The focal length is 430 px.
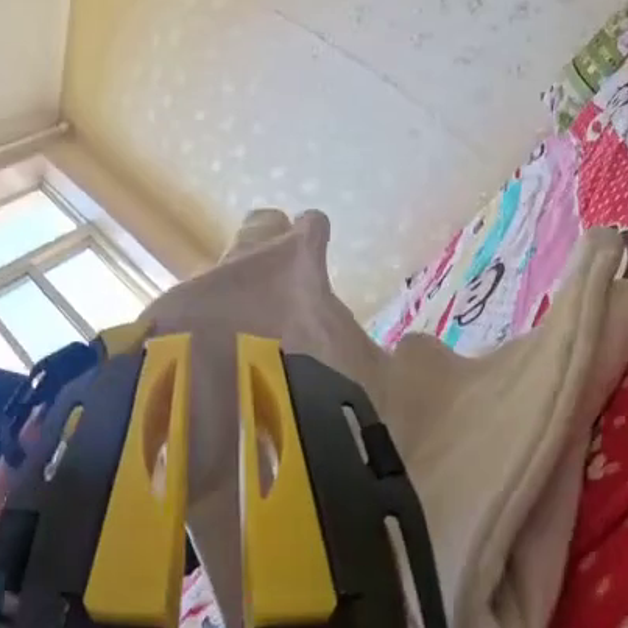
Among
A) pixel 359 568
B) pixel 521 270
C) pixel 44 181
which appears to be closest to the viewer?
pixel 359 568

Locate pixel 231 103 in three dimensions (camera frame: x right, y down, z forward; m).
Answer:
(-0.428, -1.234, 2.378)

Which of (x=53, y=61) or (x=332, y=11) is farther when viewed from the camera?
(x=53, y=61)

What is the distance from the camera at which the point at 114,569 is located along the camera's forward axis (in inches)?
2.16

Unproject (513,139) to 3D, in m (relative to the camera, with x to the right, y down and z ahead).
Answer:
(0.870, -0.733, 1.736)

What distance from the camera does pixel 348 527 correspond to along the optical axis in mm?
71

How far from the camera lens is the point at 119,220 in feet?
9.781

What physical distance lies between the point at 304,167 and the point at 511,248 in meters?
1.639

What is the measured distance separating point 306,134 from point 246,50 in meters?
0.578

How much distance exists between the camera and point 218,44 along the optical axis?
220.8 cm

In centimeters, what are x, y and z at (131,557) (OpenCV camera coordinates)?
(-2.7, 3.8, 5.7)

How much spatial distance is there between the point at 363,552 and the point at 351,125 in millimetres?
2260

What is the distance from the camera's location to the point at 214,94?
2409 millimetres

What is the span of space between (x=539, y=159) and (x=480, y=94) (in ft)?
1.500

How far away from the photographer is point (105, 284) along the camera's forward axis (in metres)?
2.984

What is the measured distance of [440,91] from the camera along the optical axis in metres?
1.800

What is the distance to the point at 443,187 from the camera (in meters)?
2.016

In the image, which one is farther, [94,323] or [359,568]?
[94,323]

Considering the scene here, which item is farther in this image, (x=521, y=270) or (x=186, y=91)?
(x=186, y=91)

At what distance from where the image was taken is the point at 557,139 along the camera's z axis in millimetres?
1413

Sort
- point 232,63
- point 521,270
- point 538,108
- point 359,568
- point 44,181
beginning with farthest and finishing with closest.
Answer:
point 44,181 > point 232,63 > point 538,108 > point 521,270 > point 359,568

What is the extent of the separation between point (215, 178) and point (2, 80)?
5.983ft
